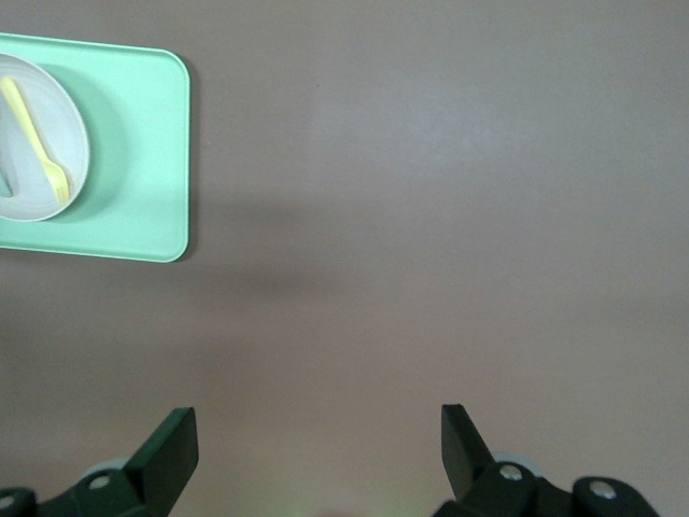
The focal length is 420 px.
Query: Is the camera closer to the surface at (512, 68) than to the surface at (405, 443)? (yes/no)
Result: yes
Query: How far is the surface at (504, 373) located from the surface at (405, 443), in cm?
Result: 18.1
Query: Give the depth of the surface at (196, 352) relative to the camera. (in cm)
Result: 59.8
